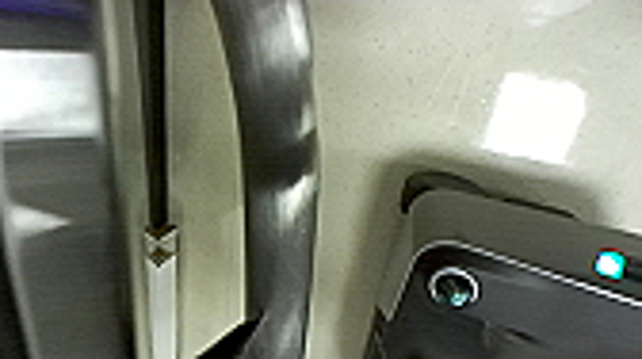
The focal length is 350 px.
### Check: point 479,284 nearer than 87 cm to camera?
yes

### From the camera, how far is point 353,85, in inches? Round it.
About 25 in from the camera.

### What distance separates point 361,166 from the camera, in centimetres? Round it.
Looks like 69 cm.

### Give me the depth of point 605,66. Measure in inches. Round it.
Looks like 20 in.

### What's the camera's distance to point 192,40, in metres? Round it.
Maybe 0.72 m.

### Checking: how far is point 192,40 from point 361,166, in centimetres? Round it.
About 44 cm.

